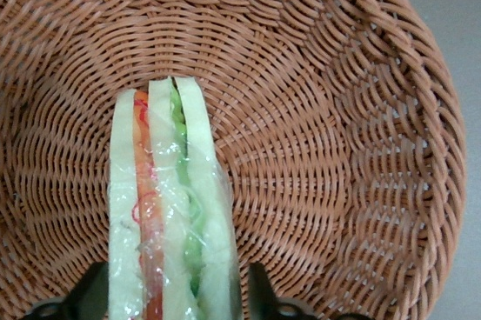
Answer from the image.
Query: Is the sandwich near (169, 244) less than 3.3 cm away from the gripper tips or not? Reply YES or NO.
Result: NO
